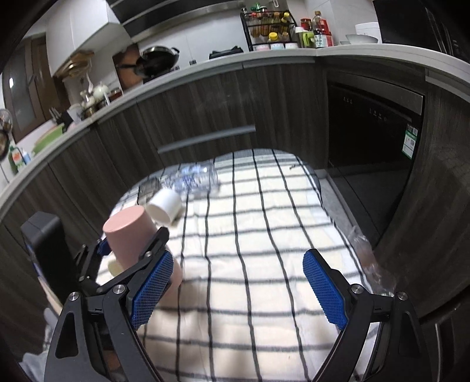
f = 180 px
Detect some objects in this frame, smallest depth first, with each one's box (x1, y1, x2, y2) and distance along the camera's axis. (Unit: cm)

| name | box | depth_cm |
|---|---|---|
| white cup | [145, 188, 182, 227] | 35.0 |
| clear plastic bag | [348, 226, 396, 296] | 39.6 |
| clear plastic bag | [161, 162, 219, 195] | 39.7 |
| black built-in oven | [328, 73, 424, 247] | 42.9 |
| black wok | [115, 46, 179, 78] | 75.7 |

